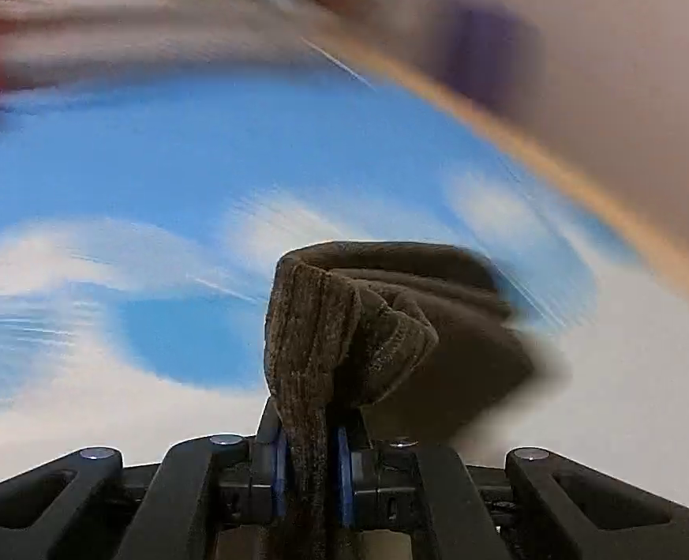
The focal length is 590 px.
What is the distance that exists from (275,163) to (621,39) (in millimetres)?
803

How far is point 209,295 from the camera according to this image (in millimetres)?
531

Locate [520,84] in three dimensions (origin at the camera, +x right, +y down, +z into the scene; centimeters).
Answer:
(43.5, -47.8, 134.8)

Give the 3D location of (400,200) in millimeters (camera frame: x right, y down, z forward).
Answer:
(71, -101, 744)

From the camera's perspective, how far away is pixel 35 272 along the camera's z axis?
1.707ft

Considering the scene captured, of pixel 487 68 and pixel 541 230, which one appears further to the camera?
pixel 487 68

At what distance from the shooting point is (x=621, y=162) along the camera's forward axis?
1.124 meters

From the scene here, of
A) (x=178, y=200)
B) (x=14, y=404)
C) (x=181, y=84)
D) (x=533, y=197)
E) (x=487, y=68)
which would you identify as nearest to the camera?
(x=14, y=404)

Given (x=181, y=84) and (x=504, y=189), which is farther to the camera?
(x=181, y=84)

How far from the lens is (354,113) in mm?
1022

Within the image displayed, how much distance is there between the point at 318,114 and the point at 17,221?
0.569 m

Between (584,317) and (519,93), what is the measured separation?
960mm

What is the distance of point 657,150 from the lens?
3.419 feet

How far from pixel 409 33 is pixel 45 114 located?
988 mm

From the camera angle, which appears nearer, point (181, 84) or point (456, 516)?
point (456, 516)

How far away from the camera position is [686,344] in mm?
535

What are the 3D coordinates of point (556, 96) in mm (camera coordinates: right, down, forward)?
(495, -424, 1267)

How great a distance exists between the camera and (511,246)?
67.5 centimetres

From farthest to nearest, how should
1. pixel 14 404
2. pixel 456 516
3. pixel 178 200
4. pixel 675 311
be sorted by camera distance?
pixel 178 200, pixel 675 311, pixel 14 404, pixel 456 516

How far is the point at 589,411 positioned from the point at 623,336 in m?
0.128

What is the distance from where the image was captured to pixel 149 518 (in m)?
0.069

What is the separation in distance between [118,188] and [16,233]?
0.151 meters

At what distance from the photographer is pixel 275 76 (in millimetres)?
1196
